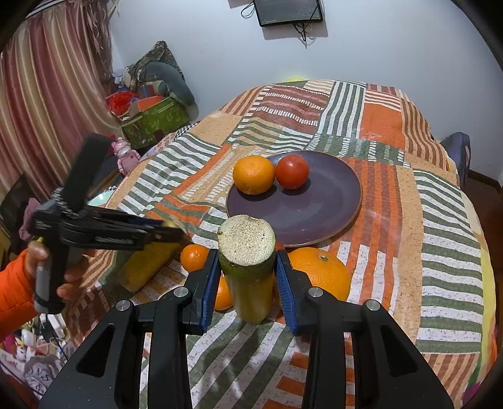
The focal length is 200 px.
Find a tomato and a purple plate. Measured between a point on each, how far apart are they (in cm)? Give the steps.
Tomato: pixel (292, 169), depth ≈ 25.6 cm
Purple plate: pixel (308, 215), depth ≈ 24.3 cm
Gap in the image plane ≈ 6.3 cm
Depth gap = 25.6 - 24.3 = 1.3 cm
Distance = sqrt(gap in the image plane^2 + depth gap^2) = sqrt(6.3^2 + 1.3^2) = 6.4 cm
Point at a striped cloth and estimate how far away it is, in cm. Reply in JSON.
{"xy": [404, 168], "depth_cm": 24.6}
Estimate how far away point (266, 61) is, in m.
1.032
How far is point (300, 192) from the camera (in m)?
0.276
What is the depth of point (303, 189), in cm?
27.8
